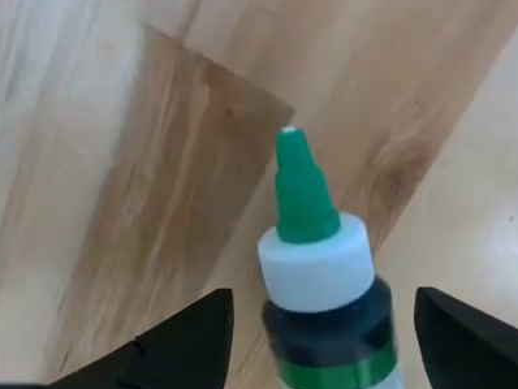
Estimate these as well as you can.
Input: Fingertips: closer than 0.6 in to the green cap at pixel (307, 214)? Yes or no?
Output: No.
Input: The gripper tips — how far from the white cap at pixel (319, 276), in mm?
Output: 17 mm.
